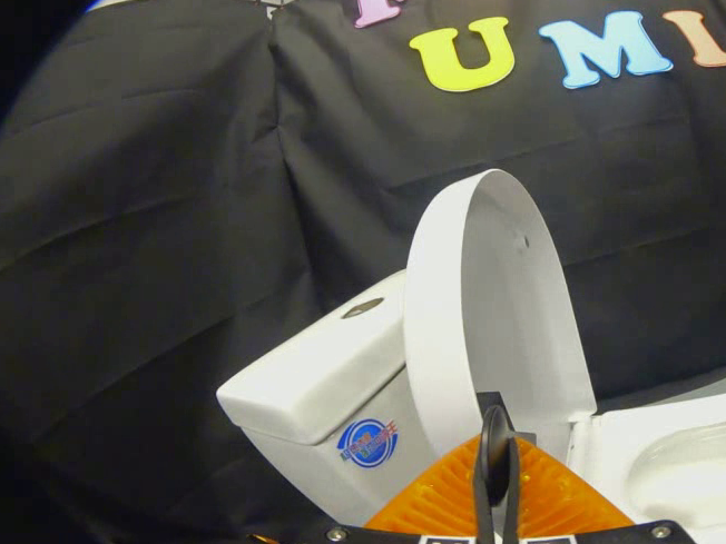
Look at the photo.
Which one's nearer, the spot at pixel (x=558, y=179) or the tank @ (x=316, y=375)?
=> the tank @ (x=316, y=375)
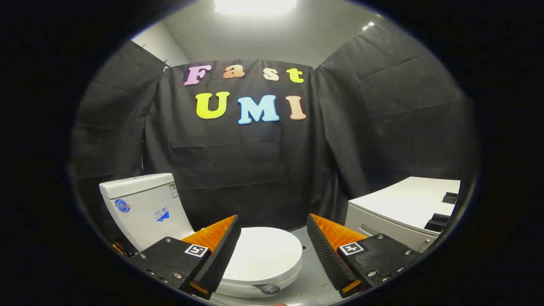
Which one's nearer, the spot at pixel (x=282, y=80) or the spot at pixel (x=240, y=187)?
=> the spot at pixel (x=240, y=187)
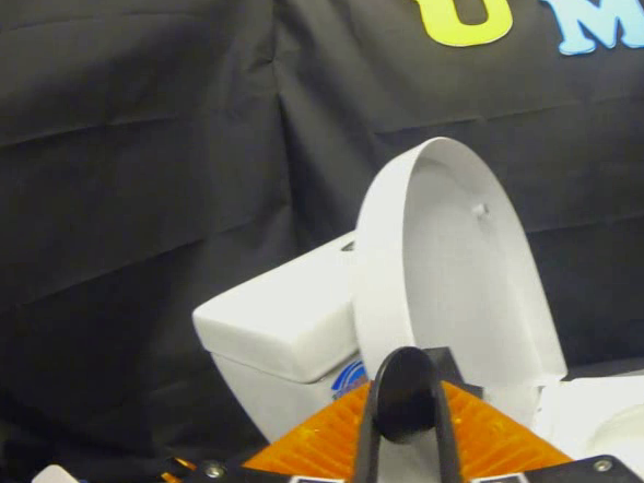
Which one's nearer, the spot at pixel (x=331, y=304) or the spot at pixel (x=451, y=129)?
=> the spot at pixel (x=331, y=304)
